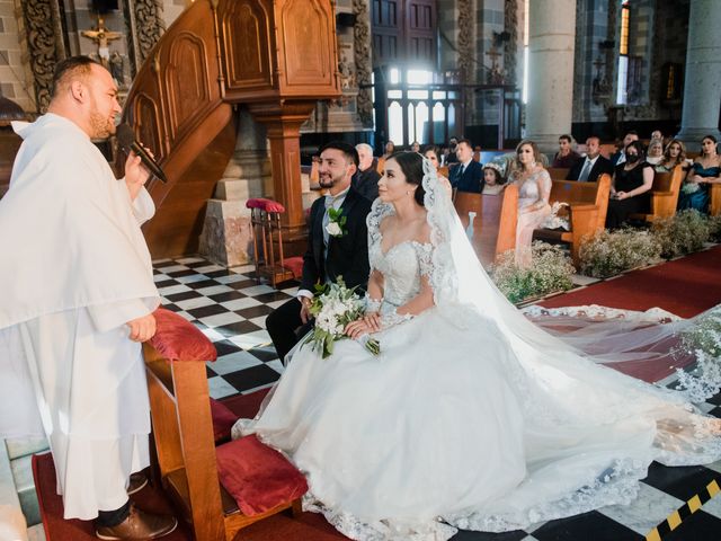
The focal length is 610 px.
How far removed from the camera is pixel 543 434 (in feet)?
10.2

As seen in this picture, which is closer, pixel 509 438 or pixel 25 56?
pixel 509 438

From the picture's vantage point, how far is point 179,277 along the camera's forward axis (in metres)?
7.43

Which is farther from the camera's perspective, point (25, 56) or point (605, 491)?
point (25, 56)

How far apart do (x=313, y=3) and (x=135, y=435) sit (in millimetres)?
5538

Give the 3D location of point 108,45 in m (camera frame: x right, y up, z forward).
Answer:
(-4.21, 3.76, 10.17)

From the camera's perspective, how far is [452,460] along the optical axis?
2.63 m

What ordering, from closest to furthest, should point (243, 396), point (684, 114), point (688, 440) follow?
point (688, 440) < point (243, 396) < point (684, 114)

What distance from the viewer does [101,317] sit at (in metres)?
2.21

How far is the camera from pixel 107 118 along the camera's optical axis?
8.29 feet

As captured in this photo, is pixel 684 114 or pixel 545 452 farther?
pixel 684 114

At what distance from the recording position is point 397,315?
3195 millimetres

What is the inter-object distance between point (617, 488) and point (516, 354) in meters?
0.91

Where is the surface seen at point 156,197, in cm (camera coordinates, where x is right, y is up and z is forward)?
(-259, 92, 771)

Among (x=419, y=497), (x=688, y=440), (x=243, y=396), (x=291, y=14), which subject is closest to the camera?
(x=419, y=497)

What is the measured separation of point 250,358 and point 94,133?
2.61 metres

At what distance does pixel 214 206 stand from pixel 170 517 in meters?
5.56

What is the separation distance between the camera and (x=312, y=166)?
29.3 ft

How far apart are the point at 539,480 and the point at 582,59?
62.5 ft

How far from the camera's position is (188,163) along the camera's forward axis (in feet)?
24.6

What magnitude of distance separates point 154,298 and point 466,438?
145 cm

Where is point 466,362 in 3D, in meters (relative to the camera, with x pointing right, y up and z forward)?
(0.50, -0.43, 2.87)

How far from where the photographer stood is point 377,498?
258 centimetres
